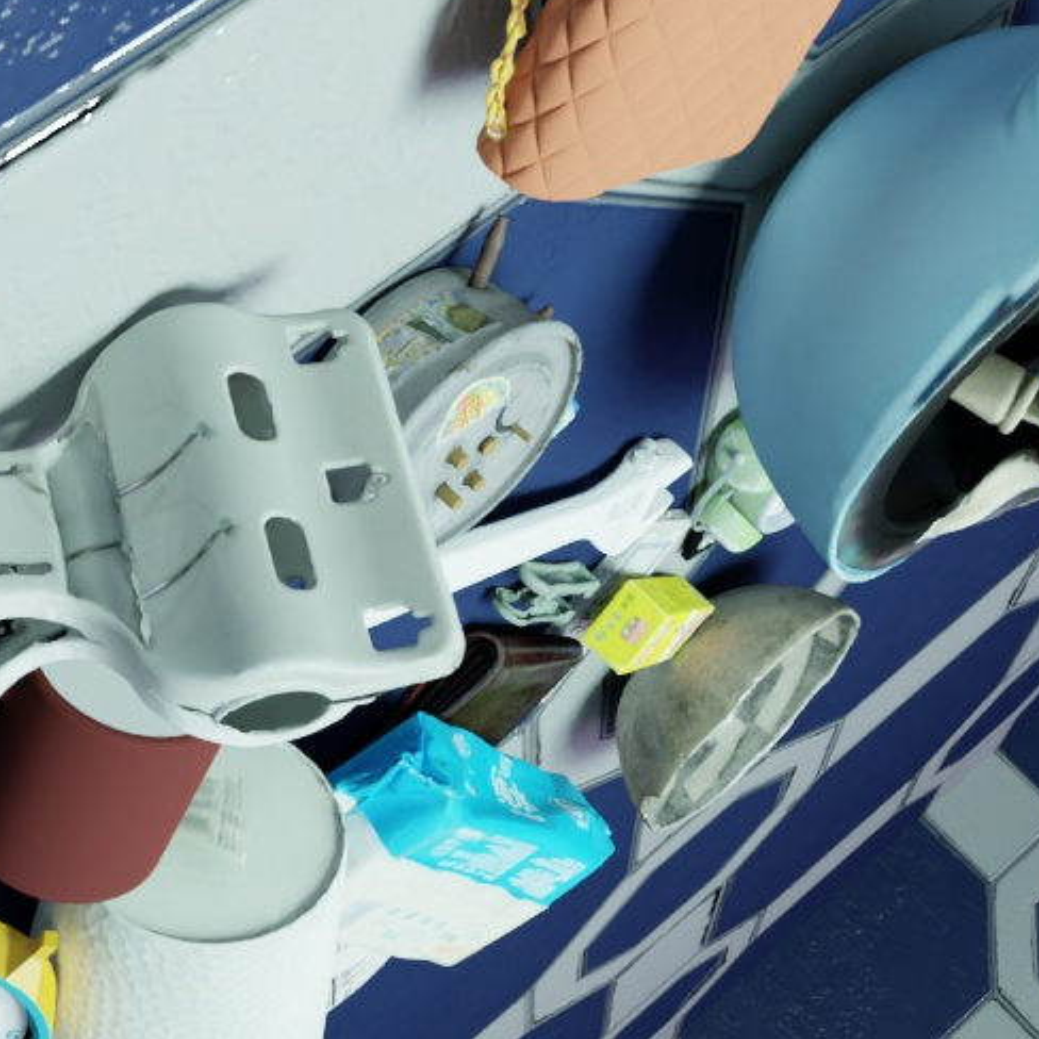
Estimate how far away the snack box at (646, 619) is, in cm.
103.5
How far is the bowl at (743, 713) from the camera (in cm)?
116.6
